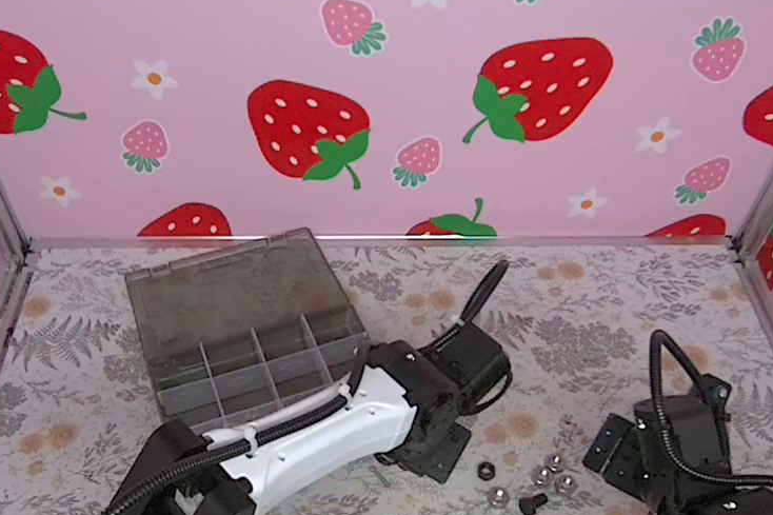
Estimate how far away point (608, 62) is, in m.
1.035
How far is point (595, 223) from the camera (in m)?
1.251
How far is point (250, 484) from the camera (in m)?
0.518
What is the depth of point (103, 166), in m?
1.156
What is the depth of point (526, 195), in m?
1.202
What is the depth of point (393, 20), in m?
0.990
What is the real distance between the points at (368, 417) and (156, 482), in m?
0.170
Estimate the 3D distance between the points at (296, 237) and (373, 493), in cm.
45.5
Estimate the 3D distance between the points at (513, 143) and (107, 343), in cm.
66.2
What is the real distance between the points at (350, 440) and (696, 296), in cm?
80.1
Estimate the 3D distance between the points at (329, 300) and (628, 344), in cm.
43.8
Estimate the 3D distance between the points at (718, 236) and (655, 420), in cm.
71.2
